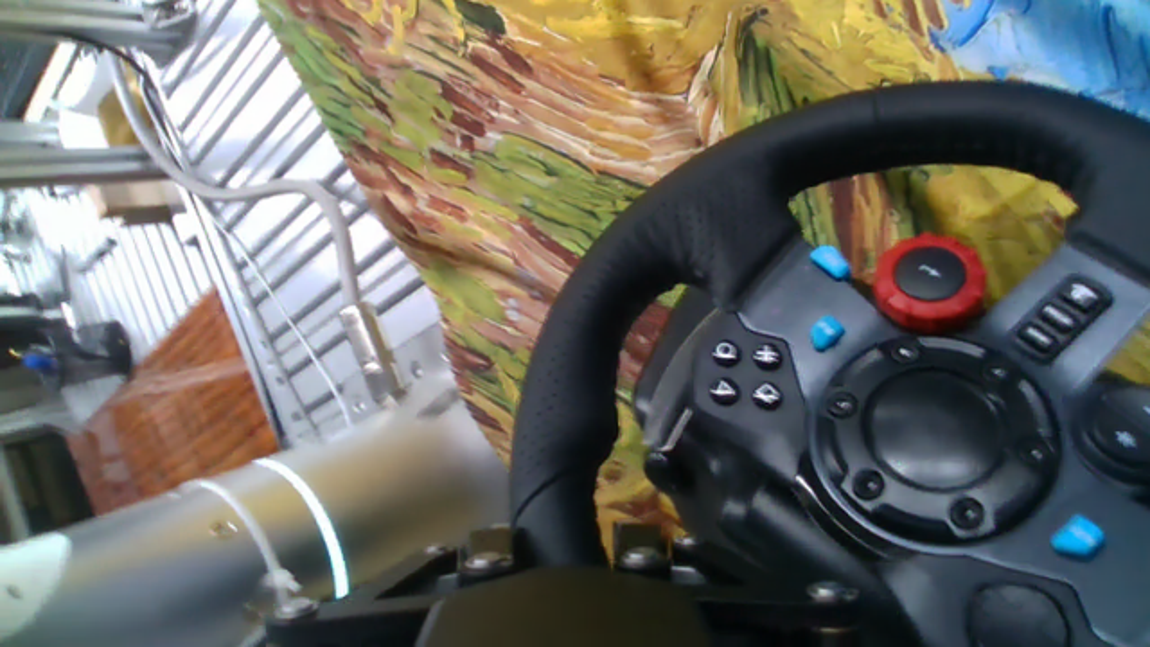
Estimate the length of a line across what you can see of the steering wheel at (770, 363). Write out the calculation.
Physical size ≈ 17.2 cm
Edge pixels: (530, 363), (1104, 363)
Apparent size = 1104 − 530 = 574 px
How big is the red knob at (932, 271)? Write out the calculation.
Physical size ≈ 2.9 cm
Edge pixels: (921, 333), (939, 235)
Apparent size = √((939 − 921)² + (333 − 235)²) = 100 px
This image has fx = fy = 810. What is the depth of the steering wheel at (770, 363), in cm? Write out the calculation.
Depth = focal length × physical size ÷ apparent size = 810 × 17.2 ÷ 574 = 24.3 cm
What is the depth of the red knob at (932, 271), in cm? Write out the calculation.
Depth = focal length × physical size ÷ apparent size = 810 × 2.9 ÷ 100 = 23.5 cm
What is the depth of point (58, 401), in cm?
129.1
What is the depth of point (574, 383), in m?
0.279
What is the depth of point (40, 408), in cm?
130.1
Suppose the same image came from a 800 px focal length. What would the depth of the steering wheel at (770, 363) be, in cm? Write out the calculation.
Depth = focal length × physical size ÷ apparent size = 800 × 17.2 ÷ 574 = 24.0 cm
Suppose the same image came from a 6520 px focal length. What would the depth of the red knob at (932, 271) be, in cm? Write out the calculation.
Depth = focal length × physical size ÷ apparent size = 6520 × 2.9 ÷ 100 = 189.1 cm
